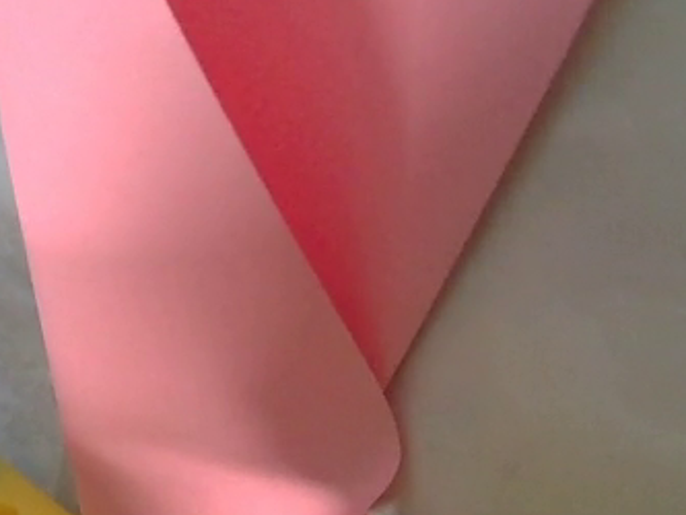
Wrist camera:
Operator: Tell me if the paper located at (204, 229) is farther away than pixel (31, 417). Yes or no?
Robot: no
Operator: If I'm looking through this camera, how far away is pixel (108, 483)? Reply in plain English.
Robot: From the viewpoint of this photo, pixel (108, 483) is 4.5 inches away.
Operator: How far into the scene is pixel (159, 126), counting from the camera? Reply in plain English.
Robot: The z-distance from the camera to pixel (159, 126) is 3.6 inches.
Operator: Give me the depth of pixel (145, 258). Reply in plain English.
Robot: Measured from the camera, pixel (145, 258) is 3.8 inches away.
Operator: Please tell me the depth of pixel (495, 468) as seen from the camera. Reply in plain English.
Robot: The camera sees pixel (495, 468) at a depth of 3.4 inches.
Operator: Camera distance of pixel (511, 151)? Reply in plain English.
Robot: Measured from the camera, pixel (511, 151) is 3.0 inches away.
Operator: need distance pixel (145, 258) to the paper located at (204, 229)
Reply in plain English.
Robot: The segment joining pixel (145, 258) and the paper located at (204, 229) has a length of 0.4 inches.
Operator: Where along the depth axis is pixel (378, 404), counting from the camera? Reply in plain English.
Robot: In camera coordinates, pixel (378, 404) has a depth of 3.6 inches.
